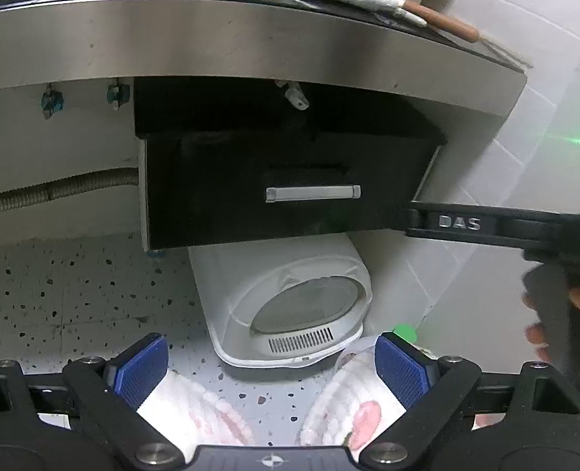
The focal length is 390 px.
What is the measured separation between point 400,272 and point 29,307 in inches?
34.71

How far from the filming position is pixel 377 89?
388mm

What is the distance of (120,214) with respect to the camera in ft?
3.347

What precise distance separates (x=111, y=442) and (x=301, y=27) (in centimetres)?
33.7

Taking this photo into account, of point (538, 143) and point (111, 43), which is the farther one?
point (538, 143)

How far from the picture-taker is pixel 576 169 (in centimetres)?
39.2

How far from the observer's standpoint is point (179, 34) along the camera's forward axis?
279 millimetres

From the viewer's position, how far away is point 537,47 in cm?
41.1

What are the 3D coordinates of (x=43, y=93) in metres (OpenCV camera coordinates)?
(-0.537, -0.318, 0.702)

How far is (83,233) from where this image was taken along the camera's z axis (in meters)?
1.015

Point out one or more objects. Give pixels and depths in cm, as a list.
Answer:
- white appliance (290, 301): 71.3 cm
- silver bar handle (313, 193): 53.2 cm
- steel-edged counter (168, 38): 27.9 cm
- wooden-handled brush (411, 4): 40.8 cm
- black drawer (221, 207): 52.7 cm

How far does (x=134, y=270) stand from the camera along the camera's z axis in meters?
0.991

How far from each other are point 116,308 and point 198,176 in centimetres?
58.3

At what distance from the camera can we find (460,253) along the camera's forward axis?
601mm

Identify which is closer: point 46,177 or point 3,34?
point 3,34

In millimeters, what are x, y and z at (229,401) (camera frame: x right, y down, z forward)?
(-130, 362, 799)

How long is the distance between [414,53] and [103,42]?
0.298 meters

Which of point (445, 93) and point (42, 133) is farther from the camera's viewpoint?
point (42, 133)
